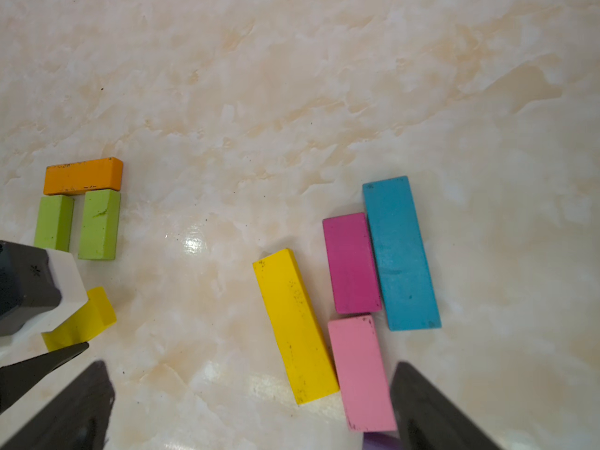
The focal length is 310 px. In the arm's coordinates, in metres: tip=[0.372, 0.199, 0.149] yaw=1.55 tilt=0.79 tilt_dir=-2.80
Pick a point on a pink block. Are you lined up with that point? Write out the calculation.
Pink block: at (362, 371)
Going straight down, the gripper lands at: (318, 340)
Offset right in the picture ≈ 0.026 m
Offset up in the picture ≈ -0.015 m
Picture right, in the arm's axes = (cos(yaw), sin(yaw)) = (cos(1.55), sin(1.55)) = (0.021, 1.000)
Picture up, in the arm's axes = (-sin(yaw), cos(yaw)) = (-1.000, 0.021)
Move = offset right * picture right + offset up * picture up = 0.026 * (0.021, 1.000) + (-0.015) * (-1.000, 0.021) = (0.016, 0.026) m
Goal = tip + move = (0.372, 0.199) + (0.016, 0.026) = (0.388, 0.225) m
Length of the move = sqrt(0.016^2 + 0.026^2) = 0.031 m
Lined up (within 0.02 m)? 0.031 >= 0.02, so no
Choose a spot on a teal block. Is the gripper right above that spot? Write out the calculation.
Teal block: at (400, 253)
Going straight down, the gripper lands at: (318, 340)
Offset right in the picture ≈ 0.055 m
Offset up in the picture ≈ 0.052 m
Picture right, in the arm's axes = (cos(yaw), sin(yaw)) = (cos(1.55), sin(1.55)) = (0.021, 1.000)
Picture up, in the arm's axes = (-sin(yaw), cos(yaw)) = (-1.000, 0.021)
Move = offset right * picture right + offset up * picture up = 0.055 * (0.021, 1.000) + 0.052 * (-1.000, 0.021) = (-0.051, 0.056) m
Goal = tip + move = (0.372, 0.199) + (-0.051, 0.056) = (0.321, 0.255) m
Length of the move = sqrt((-0.051)^2 + 0.056^2) = 0.076 m
Lined up (within 0.02 m)? 0.076 >= 0.02, so no
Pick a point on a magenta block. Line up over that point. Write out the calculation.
Magenta block: at (349, 264)
Going straight down, the gripper lands at: (318, 340)
Offset right in the picture ≈ 0.023 m
Offset up in the picture ≈ 0.046 m
Picture right, in the arm's axes = (cos(yaw), sin(yaw)) = (cos(1.55), sin(1.55)) = (0.021, 1.000)
Picture up, in the arm's axes = (-sin(yaw), cos(yaw)) = (-1.000, 0.021)
Move = offset right * picture right + offset up * picture up = 0.023 * (0.021, 1.000) + 0.046 * (-1.000, 0.021) = (-0.046, 0.024) m
Goal = tip + move = (0.372, 0.199) + (-0.046, 0.024) = (0.326, 0.223) m
Length of the move = sqrt((-0.046)^2 + 0.024^2) = 0.052 m
Lined up before the move (within 0.02 m)? 0.052 >= 0.02, so no
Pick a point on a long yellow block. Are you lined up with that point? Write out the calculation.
Long yellow block: at (294, 326)
Going straight down, the gripper lands at: (318, 340)
Offset right in the picture ≈ -0.017 m
Offset up in the picture ≈ 0.008 m
Picture right, in the arm's axes = (cos(yaw), sin(yaw)) = (cos(1.55), sin(1.55)) = (0.021, 1.000)
Picture up, in the arm's axes = (-sin(yaw), cos(yaw)) = (-1.000, 0.021)
Move = offset right * picture right + offset up * picture up = -0.017 * (0.021, 1.000) + 0.008 * (-1.000, 0.021) = (-0.008, -0.017) m
Goal = tip + move = (0.372, 0.199) + (-0.008, -0.017) = (0.364, 0.182) m
Length of the move = sqrt((-0.008)^2 + (-0.017)^2) = 0.019 m
Lined up (within 0.02 m)? 0.019 < 0.02, so yes
